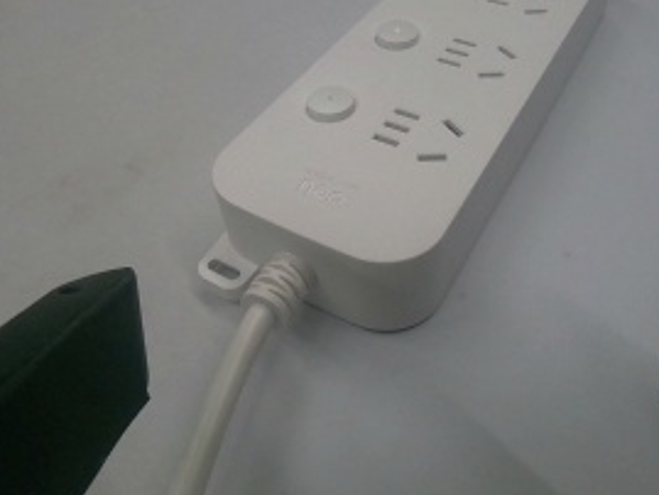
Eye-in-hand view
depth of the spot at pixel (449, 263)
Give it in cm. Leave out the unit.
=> 14.0
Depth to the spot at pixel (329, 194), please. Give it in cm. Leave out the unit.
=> 13.6
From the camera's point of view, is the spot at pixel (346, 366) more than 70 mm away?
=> Yes.
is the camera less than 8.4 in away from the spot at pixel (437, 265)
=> Yes.
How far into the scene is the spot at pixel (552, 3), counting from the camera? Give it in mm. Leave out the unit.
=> 185
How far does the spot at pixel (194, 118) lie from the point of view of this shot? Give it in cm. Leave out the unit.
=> 21.1
